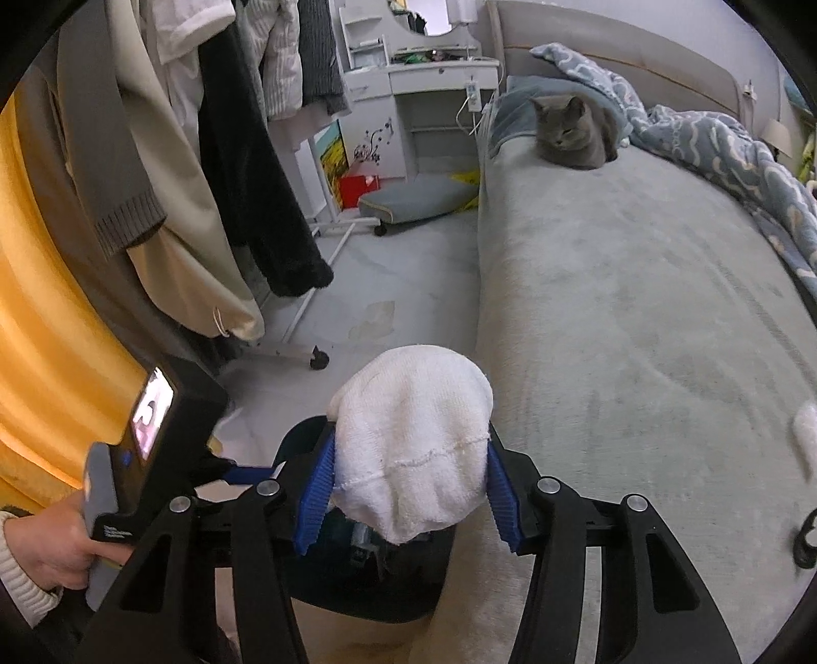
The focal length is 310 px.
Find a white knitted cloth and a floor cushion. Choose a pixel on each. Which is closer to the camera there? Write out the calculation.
White knitted cloth: pixel (413, 439), depth: about 10.0 cm
Floor cushion: pixel (416, 196), depth: about 117.1 cm
Compare the depths: 10.0 < 117.1
Answer: white knitted cloth
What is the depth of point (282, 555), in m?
0.061
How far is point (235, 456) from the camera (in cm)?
63.9
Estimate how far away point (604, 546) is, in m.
0.061
